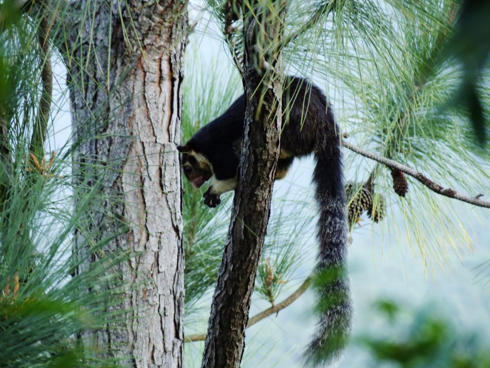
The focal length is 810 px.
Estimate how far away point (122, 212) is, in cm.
126.8
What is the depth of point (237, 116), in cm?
153.9
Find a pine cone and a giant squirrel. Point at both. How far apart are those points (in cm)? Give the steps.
Pine cone: at (357, 201), depth ≈ 155.5 cm
Giant squirrel: at (328, 182), depth ≈ 142.6 cm
Gap in the image plane ≈ 7.9 cm
Depth gap = 155.5 − 142.6 = 12.9 cm
Straight-line distance = √(gap in the image plane² + depth gap²) = √(7.9² + 12.9²) = 15.1 cm
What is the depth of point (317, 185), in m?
1.440
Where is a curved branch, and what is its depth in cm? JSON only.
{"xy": [265, 311], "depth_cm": 154.4}
